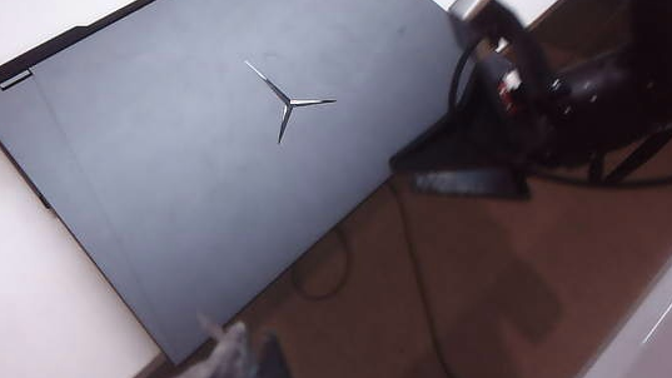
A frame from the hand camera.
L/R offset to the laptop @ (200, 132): Left: 7 cm
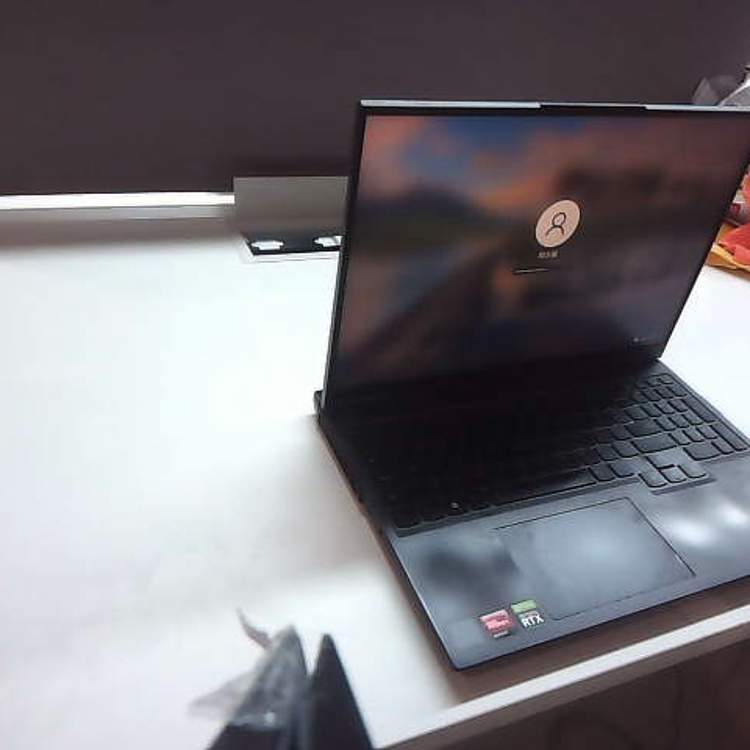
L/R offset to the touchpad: Right: 16 cm
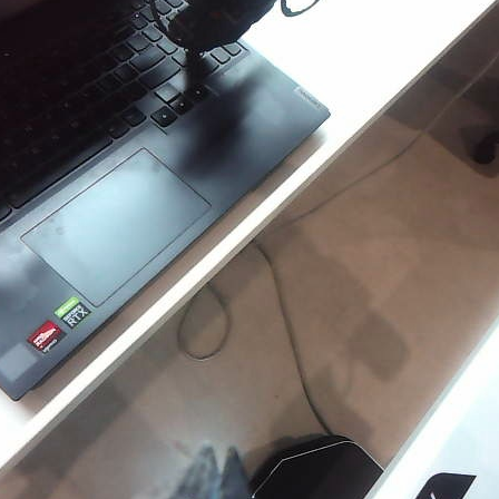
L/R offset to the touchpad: Left: 11 cm
